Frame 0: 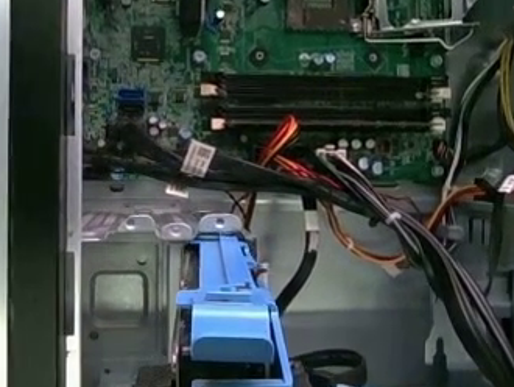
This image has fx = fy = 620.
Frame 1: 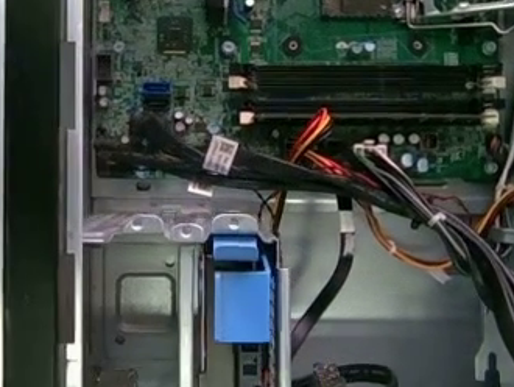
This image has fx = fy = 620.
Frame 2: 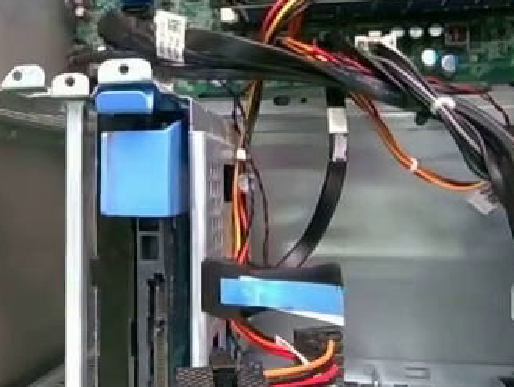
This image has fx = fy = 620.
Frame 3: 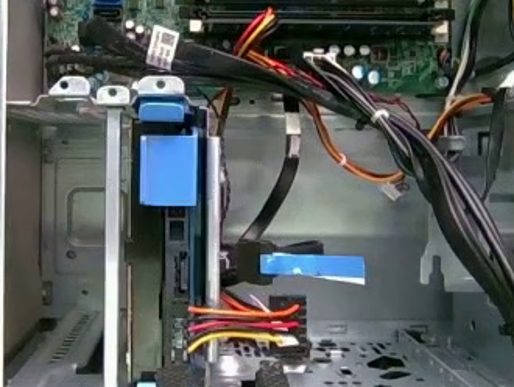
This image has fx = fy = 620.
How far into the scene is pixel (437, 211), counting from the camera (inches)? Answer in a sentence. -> That's 11.2 inches.
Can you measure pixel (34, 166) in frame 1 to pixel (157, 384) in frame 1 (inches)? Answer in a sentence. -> I get 8.6 inches.
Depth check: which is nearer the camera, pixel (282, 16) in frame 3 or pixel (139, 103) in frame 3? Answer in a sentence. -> Pixel (139, 103) in frame 3 is nearer.
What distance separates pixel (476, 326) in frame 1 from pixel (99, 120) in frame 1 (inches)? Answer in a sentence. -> I get 10.5 inches.
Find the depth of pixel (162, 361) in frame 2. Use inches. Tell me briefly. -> Maybe 7.6 inches.
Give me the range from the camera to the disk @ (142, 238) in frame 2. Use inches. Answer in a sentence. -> It's 7.5 inches away.
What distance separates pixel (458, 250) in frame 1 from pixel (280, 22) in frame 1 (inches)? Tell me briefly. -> Roughly 6.5 inches in a straight line.
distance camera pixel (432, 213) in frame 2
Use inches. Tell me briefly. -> Roughly 13.0 inches from the viewpoint.
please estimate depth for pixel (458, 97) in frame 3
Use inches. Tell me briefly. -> Around 14.4 inches.
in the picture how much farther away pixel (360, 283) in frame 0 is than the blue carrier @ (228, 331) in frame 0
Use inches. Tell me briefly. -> Just about 11.9 inches.
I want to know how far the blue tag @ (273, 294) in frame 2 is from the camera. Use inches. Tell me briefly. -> Maybe 5.6 inches.
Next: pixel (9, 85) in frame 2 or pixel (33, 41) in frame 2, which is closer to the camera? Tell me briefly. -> Pixel (9, 85) in frame 2, by the look of it.
